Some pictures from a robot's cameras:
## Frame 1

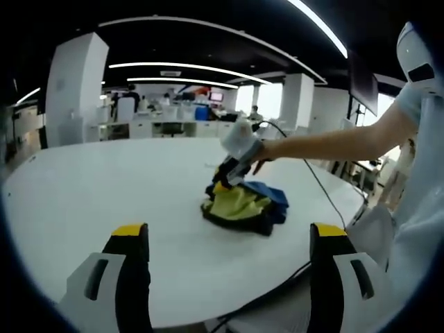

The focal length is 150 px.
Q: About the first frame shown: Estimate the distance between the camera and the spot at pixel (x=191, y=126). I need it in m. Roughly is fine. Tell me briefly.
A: Estimated at 2.7 m.
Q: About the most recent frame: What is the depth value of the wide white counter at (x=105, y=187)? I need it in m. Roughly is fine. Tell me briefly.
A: Roughly 0.4 m from the viewpoint.
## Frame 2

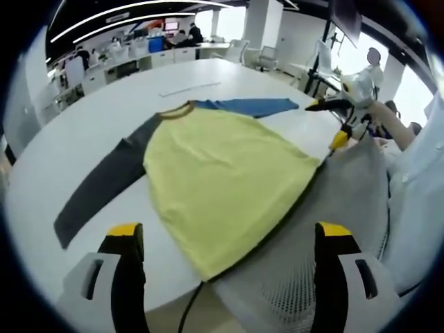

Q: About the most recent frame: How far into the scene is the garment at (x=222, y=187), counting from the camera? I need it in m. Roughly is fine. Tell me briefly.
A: 0.3 m.
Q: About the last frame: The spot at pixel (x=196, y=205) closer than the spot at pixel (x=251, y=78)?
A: Yes.
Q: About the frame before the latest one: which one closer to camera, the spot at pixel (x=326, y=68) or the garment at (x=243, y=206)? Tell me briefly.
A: Looks like the garment at (x=243, y=206).
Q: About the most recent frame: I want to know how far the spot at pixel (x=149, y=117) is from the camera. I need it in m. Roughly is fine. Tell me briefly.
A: Roughly 0.4 m from the viewpoint.
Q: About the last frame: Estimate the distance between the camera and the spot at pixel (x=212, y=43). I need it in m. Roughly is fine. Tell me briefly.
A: I'd say 2.8 m.
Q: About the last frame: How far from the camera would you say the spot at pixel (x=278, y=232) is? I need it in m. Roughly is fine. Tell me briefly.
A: 0.2 m, roughly.
